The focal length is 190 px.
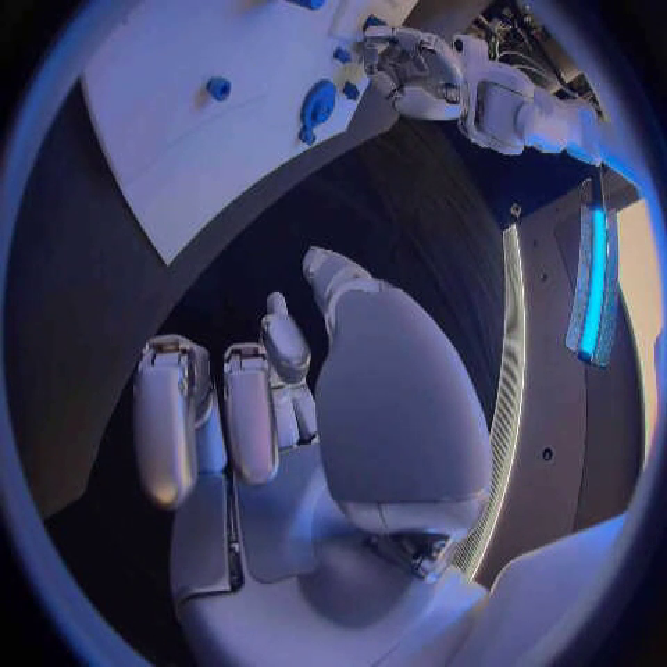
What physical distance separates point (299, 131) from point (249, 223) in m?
0.152

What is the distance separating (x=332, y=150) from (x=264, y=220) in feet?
0.748

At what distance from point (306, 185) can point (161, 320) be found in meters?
0.353

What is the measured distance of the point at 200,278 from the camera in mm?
251

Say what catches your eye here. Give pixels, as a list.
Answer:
- board (154, 125)

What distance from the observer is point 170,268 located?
17.8 cm

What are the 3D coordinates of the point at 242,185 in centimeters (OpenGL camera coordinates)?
(-11.1, 15.4, -19.8)

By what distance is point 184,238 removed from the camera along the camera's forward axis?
0.163 meters

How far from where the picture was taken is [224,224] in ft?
0.764

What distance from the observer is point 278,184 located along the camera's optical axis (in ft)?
0.965

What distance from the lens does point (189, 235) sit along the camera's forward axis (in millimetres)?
169

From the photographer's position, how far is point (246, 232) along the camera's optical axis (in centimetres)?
29.4

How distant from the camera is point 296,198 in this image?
0.353 meters

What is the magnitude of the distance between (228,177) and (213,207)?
0.113ft

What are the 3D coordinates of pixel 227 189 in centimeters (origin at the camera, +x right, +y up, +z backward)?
(-12.0, 13.7, -17.8)
